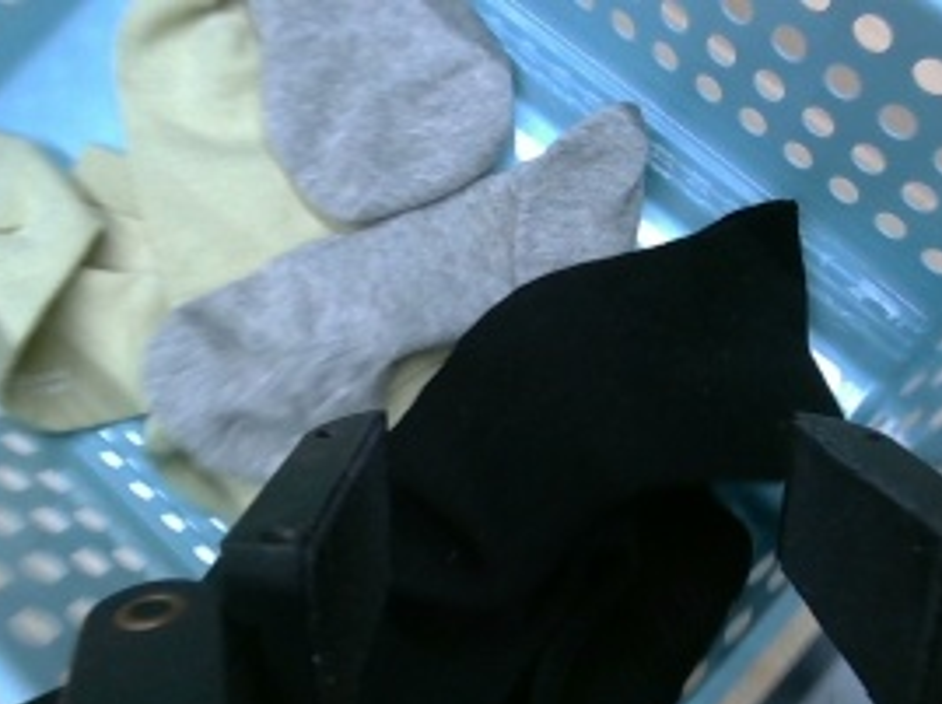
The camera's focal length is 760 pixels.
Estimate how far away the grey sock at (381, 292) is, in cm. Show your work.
True size: about 14.7 cm
Opposite edges: (165, 429), (642, 128)
Size in pixels = sqrt((642 - 165)^2 + (429 - 128)^2) = 564 px
Distance from the camera = focal length * true size / size in pixels = 760 * 14.7 / 564 = 19.8 cm
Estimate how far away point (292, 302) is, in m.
0.205
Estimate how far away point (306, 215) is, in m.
0.219
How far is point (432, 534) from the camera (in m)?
0.173
